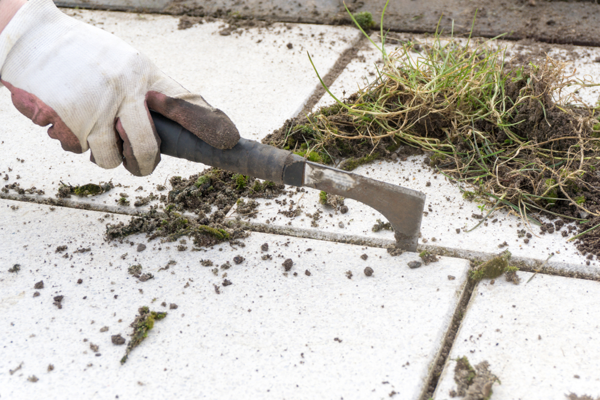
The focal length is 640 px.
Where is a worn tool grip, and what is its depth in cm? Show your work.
Location: (233, 156)
Opposite edges: (157, 132), (302, 173)
Size in the image = sqrt((302 - 157)**2 + (173 - 132)**2) = 151 px
True size ~ 10.2 cm
Distance from the camera = focal length * true size / size in the image = 640 * 10.2 / 151 = 43.2 cm
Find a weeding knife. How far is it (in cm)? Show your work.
Location: (299, 176)
Opposite edges: (155, 126), (422, 214)
Size in the image = sqrt((422 - 155)**2 + (214 - 126)**2) = 281 px
True size ~ 18.9 cm
Distance from the camera = focal length * true size / size in the image = 640 * 18.9 / 281 = 43.0 cm
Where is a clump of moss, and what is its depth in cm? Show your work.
Location: (198, 208)
Opposite edges: (106, 236), (281, 185)
Size in the image = sqrt((281 - 106)**2 + (236 - 185)**2) = 182 px
True size ~ 14.1 cm
Distance from the camera = focal length * true size / size in the image = 640 * 14.1 / 182 = 49.6 cm
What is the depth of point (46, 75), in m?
0.414
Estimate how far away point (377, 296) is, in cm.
42.7
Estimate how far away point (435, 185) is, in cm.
50.8
